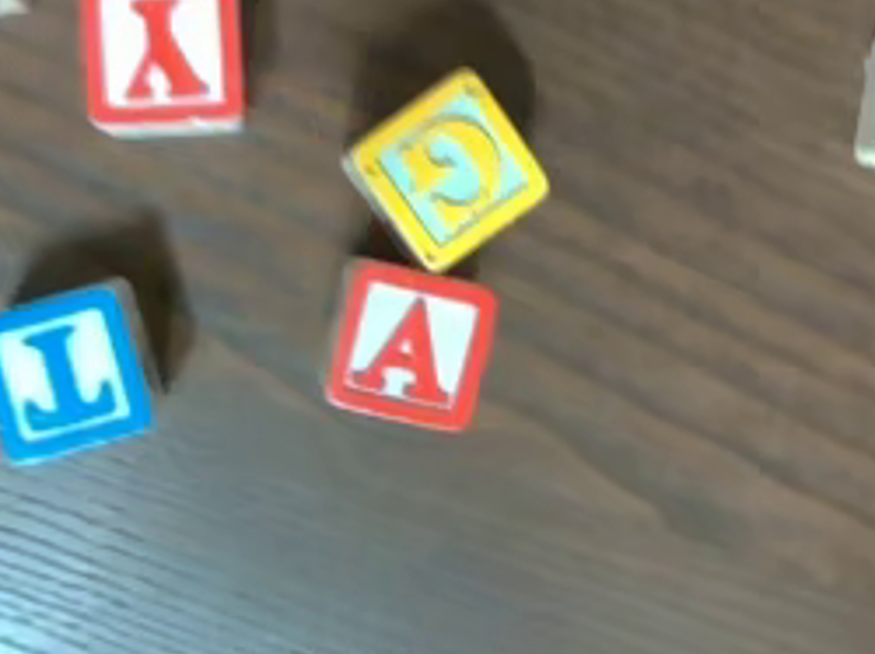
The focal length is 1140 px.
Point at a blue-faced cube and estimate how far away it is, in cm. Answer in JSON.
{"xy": [64, 368], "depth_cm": 22.7}
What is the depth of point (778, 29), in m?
0.259
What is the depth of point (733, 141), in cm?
26.1
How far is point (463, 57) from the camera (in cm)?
25.6
